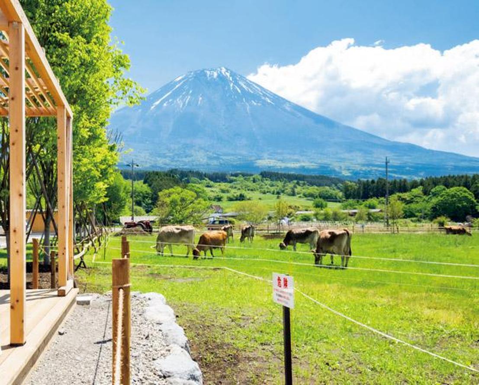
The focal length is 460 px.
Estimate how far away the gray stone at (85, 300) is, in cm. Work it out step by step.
Edges: (76, 300), (92, 300)
Actual span ≈ 30.5 cm
Span in pixels = 92 - 76 = 16 px
Distance from the camera = focal length * actual span / span in pixels = 460 * 30.5 / 16 = 876.9 cm
